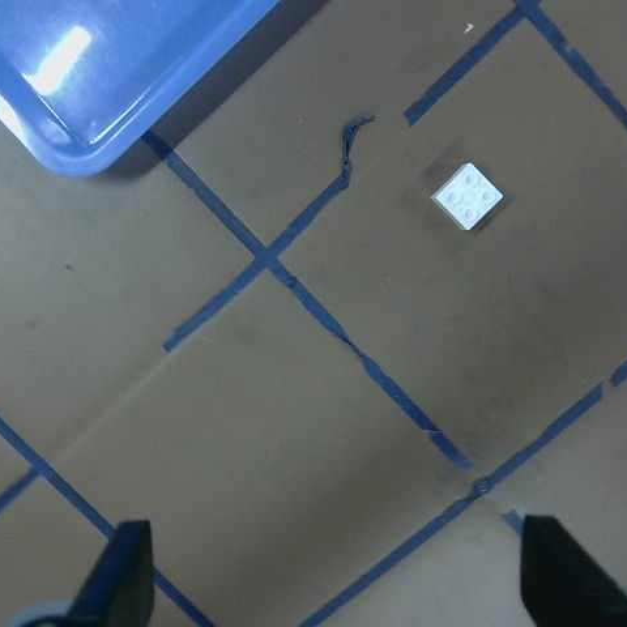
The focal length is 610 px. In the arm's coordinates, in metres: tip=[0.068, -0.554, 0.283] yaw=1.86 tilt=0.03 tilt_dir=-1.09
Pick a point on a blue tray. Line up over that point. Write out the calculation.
Blue tray: at (79, 75)
Spot straight below the gripper: (318, 346)
Error right in the picture ≈ -0.161 m
Error up in the picture ≈ 0.194 m
Picture right, in the arm's axes = (cos(yaw), sin(yaw)) = (cos(1.86), sin(1.86)) = (-0.285, 0.958)
Picture up, in the arm's axes = (-sin(yaw), cos(yaw)) = (-0.958, -0.285)
Move = error right × picture right + error up × picture up = -0.161 × (-0.285, 0.958) + 0.194 × (-0.958, -0.285) = (-0.140, -0.210) m
Target = tip + move = (0.068, -0.554) + (-0.140, -0.210) = (-0.072, -0.764) m
Length of the move = √((-0.140)² + (-0.210)²) = 0.252 m
Lined up to begin with (within 0.02 m)? 0.252 ≥ 0.02, so no
